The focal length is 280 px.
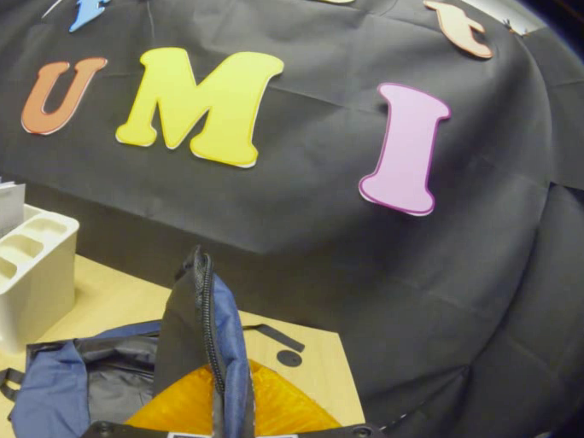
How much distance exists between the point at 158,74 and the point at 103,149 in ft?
0.850

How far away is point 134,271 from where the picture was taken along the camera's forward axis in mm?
616

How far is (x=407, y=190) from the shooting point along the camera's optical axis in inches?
20.96

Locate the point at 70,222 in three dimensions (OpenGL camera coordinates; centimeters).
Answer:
(-39.6, 1.0, -39.6)

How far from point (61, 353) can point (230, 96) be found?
641 millimetres

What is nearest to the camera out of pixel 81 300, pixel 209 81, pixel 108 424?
pixel 108 424

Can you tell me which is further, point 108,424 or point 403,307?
point 403,307

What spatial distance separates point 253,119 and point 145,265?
46.6 centimetres

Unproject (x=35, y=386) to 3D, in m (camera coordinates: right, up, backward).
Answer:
(-0.325, -0.239, -0.179)

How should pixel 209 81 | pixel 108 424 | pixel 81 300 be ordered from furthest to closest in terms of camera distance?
pixel 209 81 > pixel 81 300 > pixel 108 424

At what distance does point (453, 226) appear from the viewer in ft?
1.806

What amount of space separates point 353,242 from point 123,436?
560 mm

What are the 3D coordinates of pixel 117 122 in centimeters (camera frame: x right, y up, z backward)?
(-41.1, 29.8, -56.9)

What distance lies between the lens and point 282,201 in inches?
22.56

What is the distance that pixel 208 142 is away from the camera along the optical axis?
0.575 m

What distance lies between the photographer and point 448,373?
577 millimetres

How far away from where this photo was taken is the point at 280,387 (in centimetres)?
10.1

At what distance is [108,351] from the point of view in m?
0.301

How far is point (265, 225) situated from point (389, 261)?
0.280 metres

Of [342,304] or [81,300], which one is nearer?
[81,300]

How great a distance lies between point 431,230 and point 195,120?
0.575 meters

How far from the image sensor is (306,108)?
553mm
